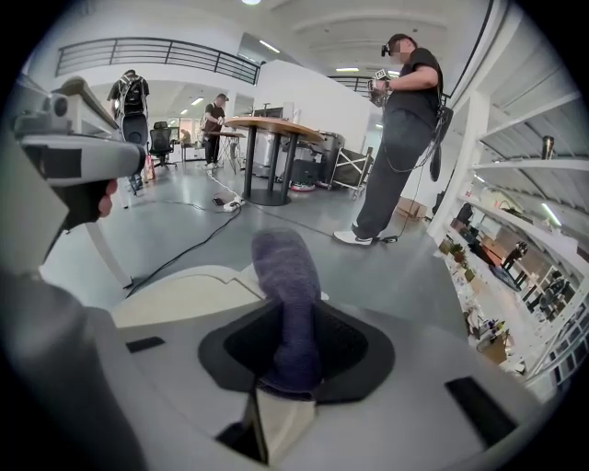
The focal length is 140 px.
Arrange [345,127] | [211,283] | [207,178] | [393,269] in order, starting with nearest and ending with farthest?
[211,283]
[393,269]
[207,178]
[345,127]

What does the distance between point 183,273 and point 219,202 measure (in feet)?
4.186

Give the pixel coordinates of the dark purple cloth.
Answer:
(287, 285)

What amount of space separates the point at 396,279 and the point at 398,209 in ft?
6.764

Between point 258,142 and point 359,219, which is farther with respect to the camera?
point 258,142

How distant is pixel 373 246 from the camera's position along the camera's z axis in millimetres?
1073

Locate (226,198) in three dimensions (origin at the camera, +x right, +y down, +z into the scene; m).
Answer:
(-0.707, -0.335, 1.335)

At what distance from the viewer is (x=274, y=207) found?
1.352 meters

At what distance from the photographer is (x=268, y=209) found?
1288mm

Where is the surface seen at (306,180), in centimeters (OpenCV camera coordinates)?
(17.9, -75.7, 203.7)

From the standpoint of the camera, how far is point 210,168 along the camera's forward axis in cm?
254.9

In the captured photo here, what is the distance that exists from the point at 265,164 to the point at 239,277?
2.480m

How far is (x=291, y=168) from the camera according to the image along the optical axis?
1.326 meters

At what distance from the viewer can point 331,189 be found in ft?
8.532

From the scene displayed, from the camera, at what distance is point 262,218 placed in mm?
1114

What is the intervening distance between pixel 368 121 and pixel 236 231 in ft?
10.761

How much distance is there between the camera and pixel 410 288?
27.66 inches

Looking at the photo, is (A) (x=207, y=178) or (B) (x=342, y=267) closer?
(B) (x=342, y=267)
